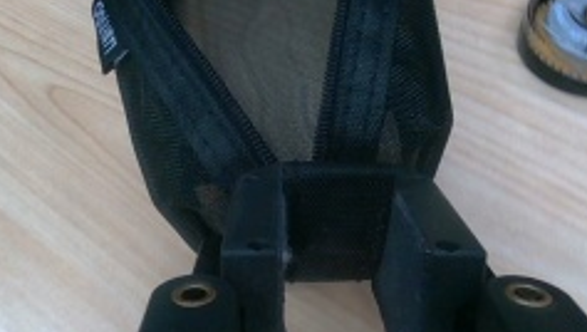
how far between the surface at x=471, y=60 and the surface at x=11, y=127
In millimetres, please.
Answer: 172 mm.
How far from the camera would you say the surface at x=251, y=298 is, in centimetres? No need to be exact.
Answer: 8 cm.
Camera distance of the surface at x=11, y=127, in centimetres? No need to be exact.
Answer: 20 cm.
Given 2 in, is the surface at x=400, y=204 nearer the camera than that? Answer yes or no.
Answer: No.
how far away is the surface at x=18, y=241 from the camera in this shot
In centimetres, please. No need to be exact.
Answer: 17 cm.
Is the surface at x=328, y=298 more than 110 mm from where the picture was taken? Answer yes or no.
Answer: Yes.
